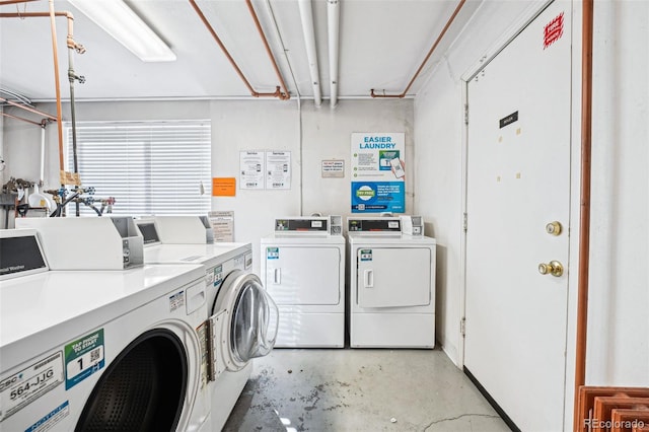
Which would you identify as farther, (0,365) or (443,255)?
(443,255)

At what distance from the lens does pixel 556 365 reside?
1.12 meters

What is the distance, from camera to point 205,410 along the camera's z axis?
1092 millimetres

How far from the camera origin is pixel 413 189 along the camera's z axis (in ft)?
9.70

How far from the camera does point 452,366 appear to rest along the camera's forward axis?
200 centimetres

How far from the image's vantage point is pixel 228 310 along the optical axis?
4.17ft

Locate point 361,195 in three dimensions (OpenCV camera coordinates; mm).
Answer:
(411, -231, 2955)

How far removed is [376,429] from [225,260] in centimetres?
122

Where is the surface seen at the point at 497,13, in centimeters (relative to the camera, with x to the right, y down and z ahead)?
(98, -114, 150)

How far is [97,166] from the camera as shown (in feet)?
10.1

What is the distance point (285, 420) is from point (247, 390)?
370 mm

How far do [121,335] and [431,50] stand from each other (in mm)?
2439

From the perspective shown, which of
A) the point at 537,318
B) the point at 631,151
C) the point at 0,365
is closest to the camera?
the point at 0,365

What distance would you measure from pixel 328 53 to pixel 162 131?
2145mm

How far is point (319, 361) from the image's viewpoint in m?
2.07

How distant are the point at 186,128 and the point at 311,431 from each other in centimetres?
312

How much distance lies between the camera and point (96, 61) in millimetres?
2238

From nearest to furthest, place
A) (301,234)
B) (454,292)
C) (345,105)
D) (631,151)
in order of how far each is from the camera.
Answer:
(631,151), (454,292), (301,234), (345,105)

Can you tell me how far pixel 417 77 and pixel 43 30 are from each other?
290cm

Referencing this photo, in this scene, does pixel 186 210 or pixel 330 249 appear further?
pixel 186 210

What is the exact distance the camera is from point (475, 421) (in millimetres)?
1479

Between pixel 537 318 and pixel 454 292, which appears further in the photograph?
pixel 454 292

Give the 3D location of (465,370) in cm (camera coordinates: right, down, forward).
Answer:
(101, 110, 189)
